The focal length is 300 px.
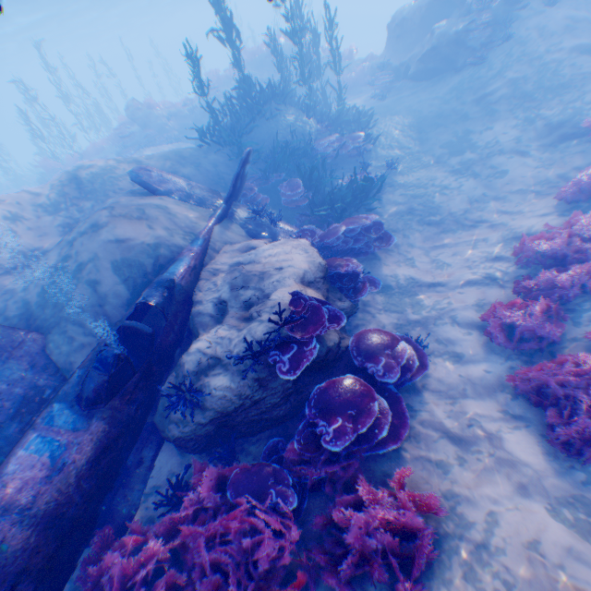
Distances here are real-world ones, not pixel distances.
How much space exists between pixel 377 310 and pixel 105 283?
6.08 m

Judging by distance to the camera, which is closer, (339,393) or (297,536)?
(297,536)

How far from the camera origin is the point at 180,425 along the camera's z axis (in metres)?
4.87

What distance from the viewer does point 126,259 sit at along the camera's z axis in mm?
6137

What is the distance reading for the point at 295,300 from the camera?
16.4 ft

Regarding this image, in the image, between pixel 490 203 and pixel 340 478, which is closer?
pixel 340 478

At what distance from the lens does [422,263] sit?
8.66 m

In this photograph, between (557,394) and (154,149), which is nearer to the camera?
(557,394)

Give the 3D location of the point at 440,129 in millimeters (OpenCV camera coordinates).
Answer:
(5918, -6788, 12102)

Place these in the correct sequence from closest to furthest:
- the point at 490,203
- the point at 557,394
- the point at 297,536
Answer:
the point at 297,536, the point at 557,394, the point at 490,203

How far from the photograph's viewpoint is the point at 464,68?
1293 cm

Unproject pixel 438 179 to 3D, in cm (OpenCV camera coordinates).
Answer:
(514, -418, 1066)

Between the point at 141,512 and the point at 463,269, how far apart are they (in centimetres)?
868

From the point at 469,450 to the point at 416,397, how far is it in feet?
3.74

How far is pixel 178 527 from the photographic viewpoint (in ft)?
13.6

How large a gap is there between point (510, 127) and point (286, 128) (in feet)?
27.5

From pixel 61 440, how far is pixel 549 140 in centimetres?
1479

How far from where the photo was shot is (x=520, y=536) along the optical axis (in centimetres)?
348

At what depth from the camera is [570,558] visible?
3221 millimetres

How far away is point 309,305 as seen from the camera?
4973 mm

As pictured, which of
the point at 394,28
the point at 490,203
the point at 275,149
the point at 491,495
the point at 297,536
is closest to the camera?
the point at 297,536

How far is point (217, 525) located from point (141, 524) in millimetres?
1342

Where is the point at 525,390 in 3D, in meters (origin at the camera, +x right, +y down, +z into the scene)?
(3.85, 1.58, 4.94)
